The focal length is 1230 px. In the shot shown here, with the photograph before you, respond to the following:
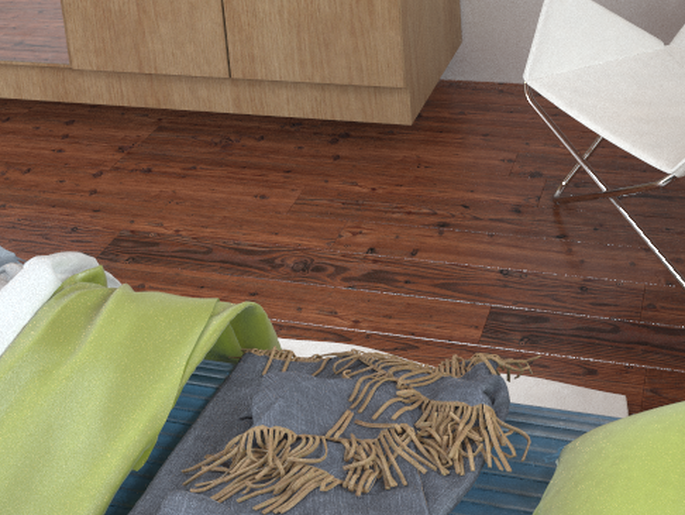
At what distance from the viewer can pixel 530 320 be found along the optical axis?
2.42 meters

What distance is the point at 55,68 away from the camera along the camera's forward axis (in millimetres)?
3162

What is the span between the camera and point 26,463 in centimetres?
155

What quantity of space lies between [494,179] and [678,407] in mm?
1544

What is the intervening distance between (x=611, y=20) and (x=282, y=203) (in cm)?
85

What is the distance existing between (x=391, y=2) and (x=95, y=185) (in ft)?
2.85

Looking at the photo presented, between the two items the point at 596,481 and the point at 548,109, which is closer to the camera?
the point at 596,481

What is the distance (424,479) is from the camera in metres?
1.50

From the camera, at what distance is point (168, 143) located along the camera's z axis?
3.22 meters

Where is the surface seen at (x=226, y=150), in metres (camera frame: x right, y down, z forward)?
(-0.30, -0.27, 3.16)

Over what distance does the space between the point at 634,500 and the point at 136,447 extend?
60 centimetres

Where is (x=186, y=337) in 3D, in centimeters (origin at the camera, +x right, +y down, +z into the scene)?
(-21, 10, 176)

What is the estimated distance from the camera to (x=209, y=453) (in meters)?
1.63

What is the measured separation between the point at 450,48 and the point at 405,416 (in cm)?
181

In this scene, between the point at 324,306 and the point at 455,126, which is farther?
the point at 455,126

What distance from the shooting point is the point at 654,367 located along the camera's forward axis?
2269 mm

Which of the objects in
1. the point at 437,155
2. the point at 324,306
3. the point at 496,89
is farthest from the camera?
the point at 496,89

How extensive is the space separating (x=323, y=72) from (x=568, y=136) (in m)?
0.65

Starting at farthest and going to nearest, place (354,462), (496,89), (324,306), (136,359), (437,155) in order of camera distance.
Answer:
(496,89), (437,155), (324,306), (136,359), (354,462)

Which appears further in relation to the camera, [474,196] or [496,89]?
[496,89]

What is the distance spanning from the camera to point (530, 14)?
3283 millimetres

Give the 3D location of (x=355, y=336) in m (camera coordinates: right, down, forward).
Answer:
(0.02, 0.14, 2.41)

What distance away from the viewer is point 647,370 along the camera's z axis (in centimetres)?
226
